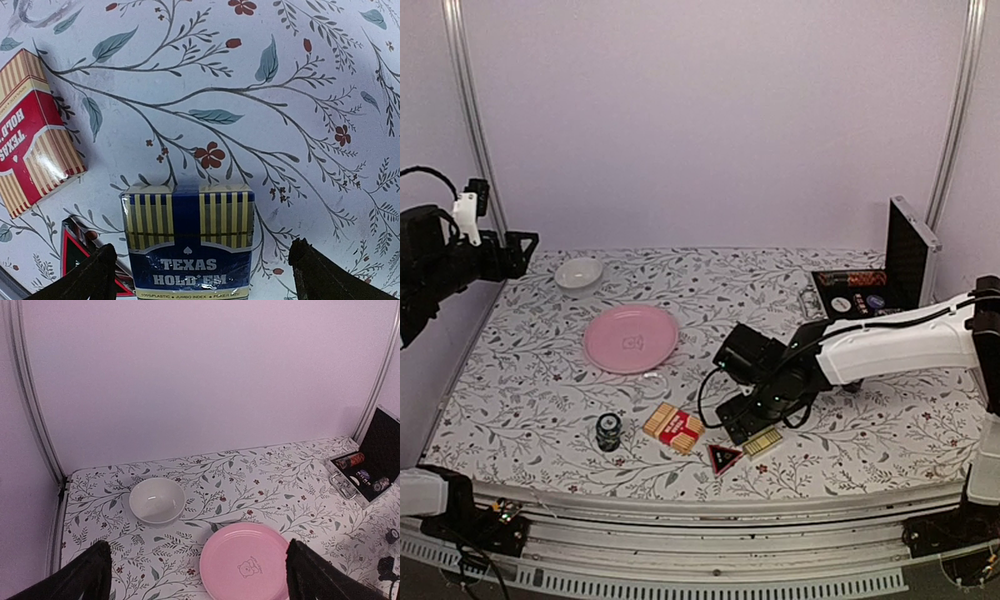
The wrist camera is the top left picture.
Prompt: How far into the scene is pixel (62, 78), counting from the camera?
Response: approx. 11.0 cm

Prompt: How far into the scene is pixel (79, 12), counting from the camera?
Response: approx. 10.8 cm

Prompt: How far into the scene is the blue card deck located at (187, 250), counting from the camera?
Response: approx. 9.7 cm

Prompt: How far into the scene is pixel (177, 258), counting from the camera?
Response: approx. 9.7 cm

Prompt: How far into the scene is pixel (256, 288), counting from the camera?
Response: approx. 12.1 cm

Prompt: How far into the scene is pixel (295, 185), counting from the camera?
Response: approx. 11.8 cm

